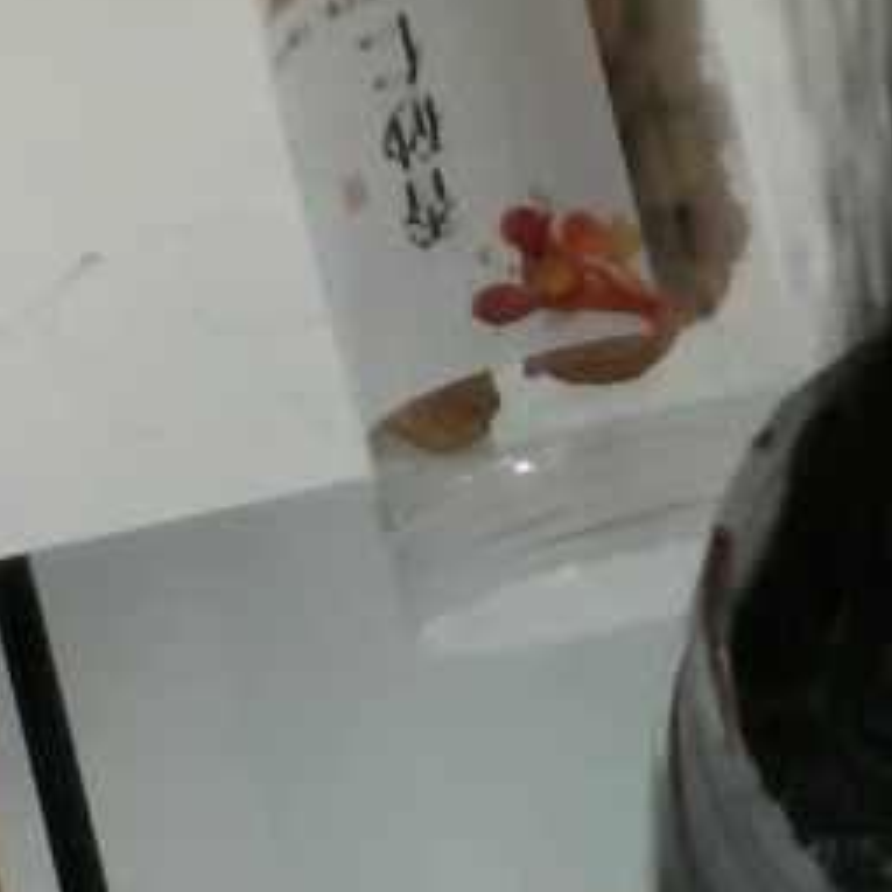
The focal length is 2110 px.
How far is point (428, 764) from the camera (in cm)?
102.8
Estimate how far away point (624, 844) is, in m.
1.019
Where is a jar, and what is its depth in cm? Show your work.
Position in the image: (512, 134)
Edge pixels: (331, 295), (750, 196)
Size in the image = √((750 − 331)² + (295 − 196)²) = 431 px
True size ≈ 6.0 cm
Depth = focal length × true size / size in the image = 2110 × 6.0 / 431 = 29.4 cm
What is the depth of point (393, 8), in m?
0.282
